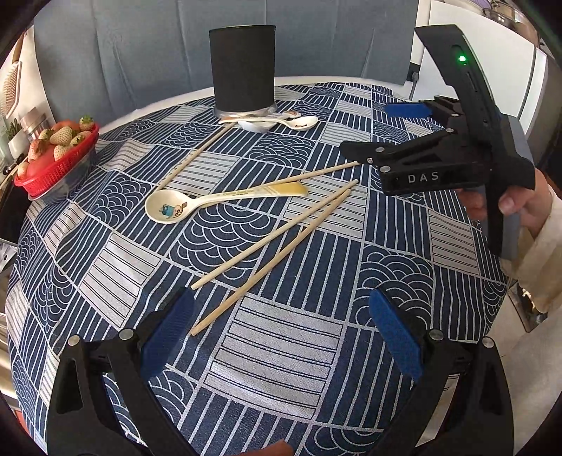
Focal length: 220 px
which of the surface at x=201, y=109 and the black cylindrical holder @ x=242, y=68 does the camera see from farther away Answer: The surface at x=201, y=109, by depth.
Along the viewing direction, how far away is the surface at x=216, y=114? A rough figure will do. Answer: 32 cm.
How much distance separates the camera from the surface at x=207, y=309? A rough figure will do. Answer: It's 14 cm away.
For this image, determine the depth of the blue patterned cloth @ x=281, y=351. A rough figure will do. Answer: The blue patterned cloth @ x=281, y=351 sits about 12 cm away.
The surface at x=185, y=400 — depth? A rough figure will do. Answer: That's 10 cm.
